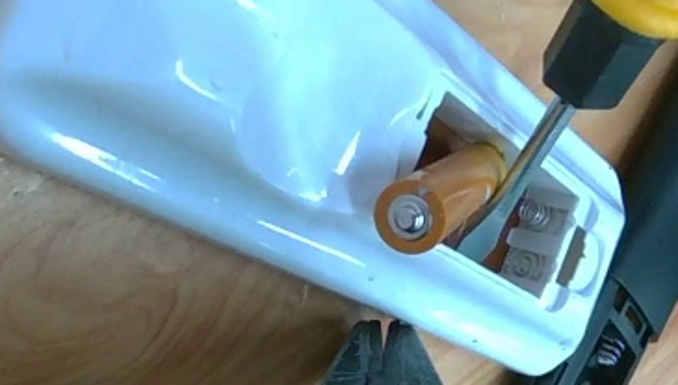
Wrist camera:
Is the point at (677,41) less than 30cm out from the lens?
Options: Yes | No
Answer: Yes
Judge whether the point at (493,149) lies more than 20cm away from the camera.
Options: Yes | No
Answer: No
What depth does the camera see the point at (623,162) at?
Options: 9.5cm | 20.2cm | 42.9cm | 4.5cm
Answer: 20.2cm
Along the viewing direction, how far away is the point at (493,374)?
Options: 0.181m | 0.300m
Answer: 0.181m
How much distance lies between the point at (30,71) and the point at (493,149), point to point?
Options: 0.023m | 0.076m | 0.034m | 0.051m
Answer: 0.076m
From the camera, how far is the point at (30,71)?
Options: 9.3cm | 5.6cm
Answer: 9.3cm
